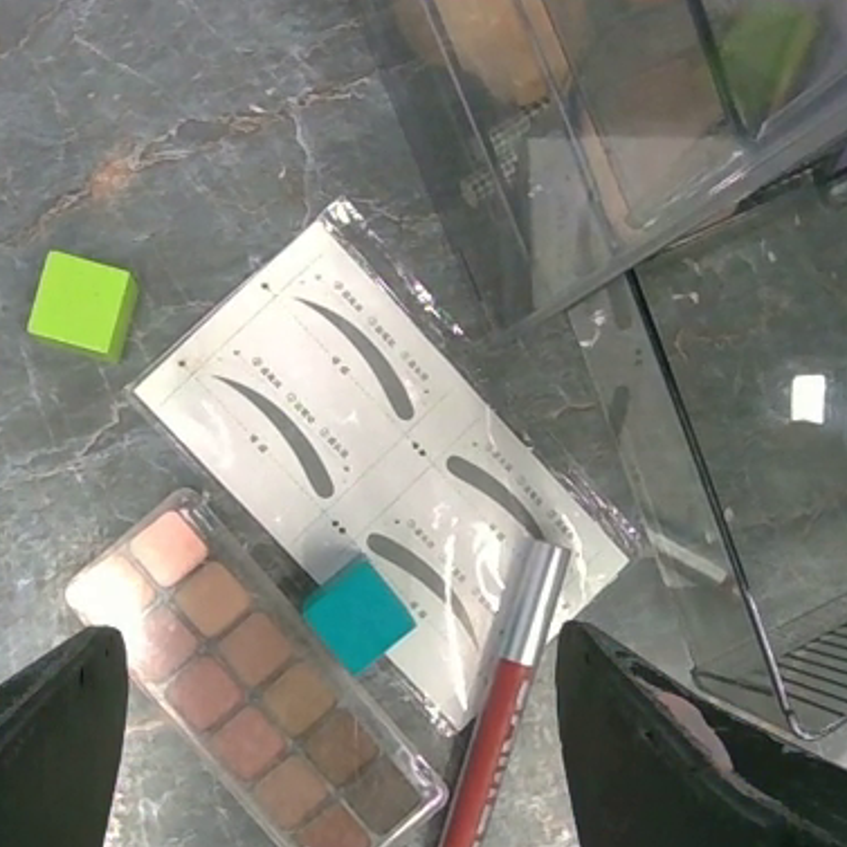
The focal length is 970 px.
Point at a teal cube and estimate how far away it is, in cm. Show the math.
Location: (358, 616)
Opposite edges: (328, 578), (385, 650)
Size in the image = √((385 - 328)² + (650 - 578)²) = 92 px
Real size ≈ 2.7 cm
Distance from the camera = focal length · real size / size in the image = 970 · 2.7 / 92 = 28.5 cm
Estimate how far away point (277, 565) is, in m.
0.31
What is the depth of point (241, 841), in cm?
31.1
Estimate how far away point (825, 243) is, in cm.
33.1
